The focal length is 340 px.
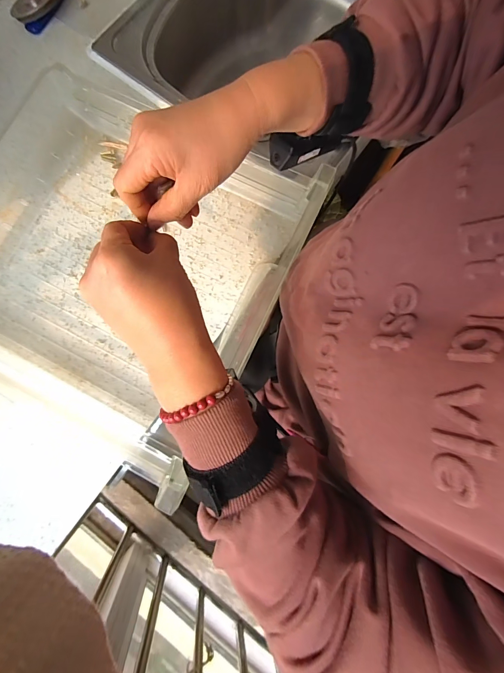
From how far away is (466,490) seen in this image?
167 millimetres

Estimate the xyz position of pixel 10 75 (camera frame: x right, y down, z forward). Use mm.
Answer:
(-357, -387, 403)

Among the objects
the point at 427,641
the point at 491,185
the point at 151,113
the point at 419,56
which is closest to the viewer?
the point at 491,185

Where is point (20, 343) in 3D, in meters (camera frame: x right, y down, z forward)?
(-0.298, 0.006, 0.396)

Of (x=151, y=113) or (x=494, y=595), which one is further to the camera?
(x=151, y=113)

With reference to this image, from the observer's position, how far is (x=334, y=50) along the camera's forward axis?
225mm

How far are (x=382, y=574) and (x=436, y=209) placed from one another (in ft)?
0.678

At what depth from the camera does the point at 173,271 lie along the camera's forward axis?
0.230 m

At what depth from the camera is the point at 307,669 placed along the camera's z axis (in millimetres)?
217

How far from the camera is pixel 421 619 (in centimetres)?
19.9

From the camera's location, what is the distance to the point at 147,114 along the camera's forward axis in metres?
0.211

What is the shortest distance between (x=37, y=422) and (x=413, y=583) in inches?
15.73

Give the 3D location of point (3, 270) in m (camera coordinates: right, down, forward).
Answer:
(-0.332, -0.091, 0.397)

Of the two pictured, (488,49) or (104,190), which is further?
(104,190)

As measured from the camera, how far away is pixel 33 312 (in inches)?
15.75

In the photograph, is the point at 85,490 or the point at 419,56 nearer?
the point at 419,56

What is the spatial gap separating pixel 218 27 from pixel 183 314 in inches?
25.56

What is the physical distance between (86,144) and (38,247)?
16.2cm

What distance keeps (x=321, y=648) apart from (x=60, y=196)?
50.9 cm

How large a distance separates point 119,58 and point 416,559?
2.089ft

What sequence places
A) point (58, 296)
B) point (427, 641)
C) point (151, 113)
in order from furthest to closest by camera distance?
point (58, 296) > point (151, 113) > point (427, 641)

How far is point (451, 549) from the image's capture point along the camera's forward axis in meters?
0.195

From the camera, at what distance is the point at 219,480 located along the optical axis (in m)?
0.218
